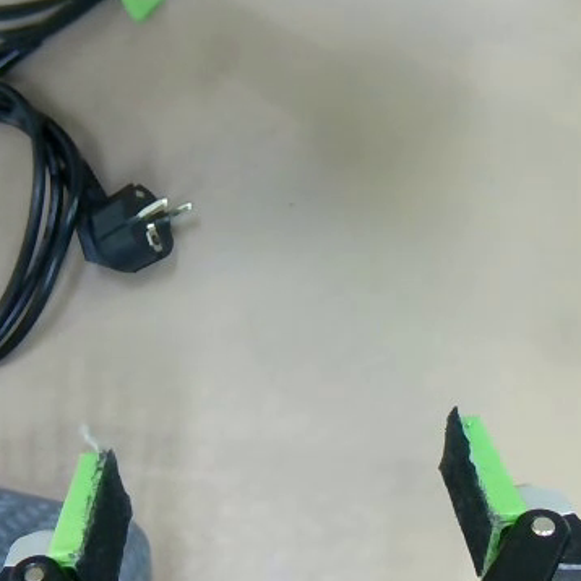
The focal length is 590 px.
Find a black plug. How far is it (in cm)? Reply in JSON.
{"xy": [124, 229], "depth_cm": 25.2}
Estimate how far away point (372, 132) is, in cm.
27.6
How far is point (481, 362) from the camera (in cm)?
27.7
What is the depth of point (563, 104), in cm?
27.1
